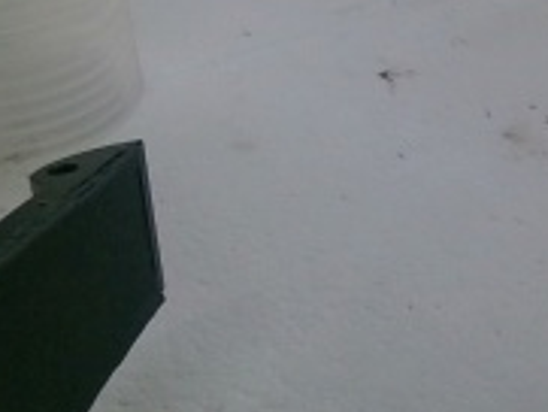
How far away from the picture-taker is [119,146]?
0.309ft

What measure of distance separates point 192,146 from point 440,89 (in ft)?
0.28

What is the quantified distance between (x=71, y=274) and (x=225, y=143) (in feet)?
0.41

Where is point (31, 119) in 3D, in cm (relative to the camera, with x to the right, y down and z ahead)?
(-6.4, -2.4, 19.2)

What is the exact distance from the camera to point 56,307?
0.08 m

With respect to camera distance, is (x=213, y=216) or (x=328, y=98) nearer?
(x=213, y=216)

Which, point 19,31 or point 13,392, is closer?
point 13,392

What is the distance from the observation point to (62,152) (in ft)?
0.66

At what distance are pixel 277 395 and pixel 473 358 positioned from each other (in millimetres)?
43

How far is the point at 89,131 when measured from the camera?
0.669 ft

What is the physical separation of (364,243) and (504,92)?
89 millimetres

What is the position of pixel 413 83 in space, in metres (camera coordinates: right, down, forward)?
(0.048, -0.043, 0.222)

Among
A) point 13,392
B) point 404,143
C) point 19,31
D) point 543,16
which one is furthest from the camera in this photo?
point 543,16

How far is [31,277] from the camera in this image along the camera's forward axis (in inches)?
2.85

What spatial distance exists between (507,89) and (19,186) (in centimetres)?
15.3

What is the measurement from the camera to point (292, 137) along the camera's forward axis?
20.2 cm

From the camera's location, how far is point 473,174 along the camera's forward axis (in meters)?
0.19

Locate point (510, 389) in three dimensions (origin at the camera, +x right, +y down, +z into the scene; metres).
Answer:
(0.050, 0.039, 0.136)

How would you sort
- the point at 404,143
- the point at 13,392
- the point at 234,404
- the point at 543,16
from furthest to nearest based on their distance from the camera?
the point at 543,16 → the point at 404,143 → the point at 234,404 → the point at 13,392

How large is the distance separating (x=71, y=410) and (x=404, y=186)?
0.12 metres

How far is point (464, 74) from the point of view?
0.23m

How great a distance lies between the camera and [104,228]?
0.281 ft
